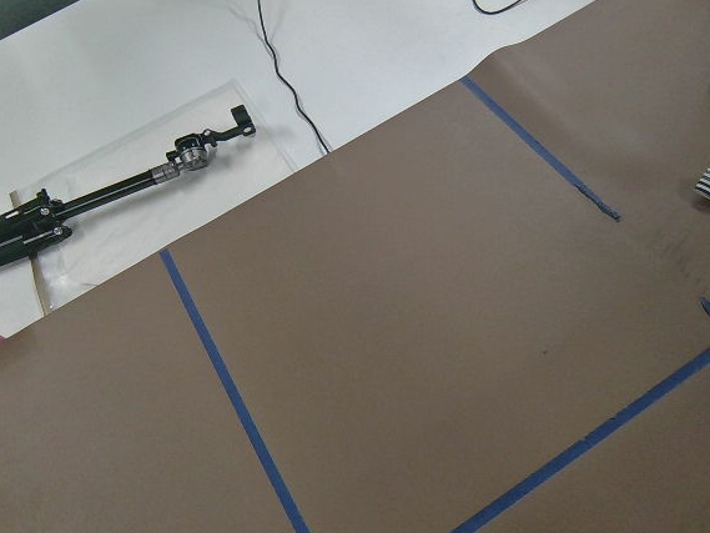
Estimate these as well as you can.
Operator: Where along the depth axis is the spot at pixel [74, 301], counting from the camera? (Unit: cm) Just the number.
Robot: 62.8
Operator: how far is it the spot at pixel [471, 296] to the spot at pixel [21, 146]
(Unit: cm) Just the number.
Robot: 75.2
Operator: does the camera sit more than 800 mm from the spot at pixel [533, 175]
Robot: no
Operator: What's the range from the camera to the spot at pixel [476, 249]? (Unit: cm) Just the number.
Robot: 58.0
